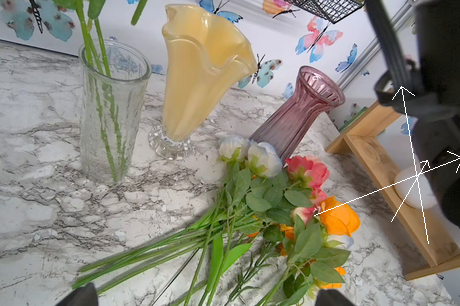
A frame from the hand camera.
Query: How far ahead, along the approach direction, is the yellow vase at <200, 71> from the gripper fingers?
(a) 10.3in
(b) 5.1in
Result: (a) 10.3in
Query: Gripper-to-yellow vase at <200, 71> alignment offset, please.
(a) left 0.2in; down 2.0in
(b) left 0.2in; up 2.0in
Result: (b) left 0.2in; up 2.0in
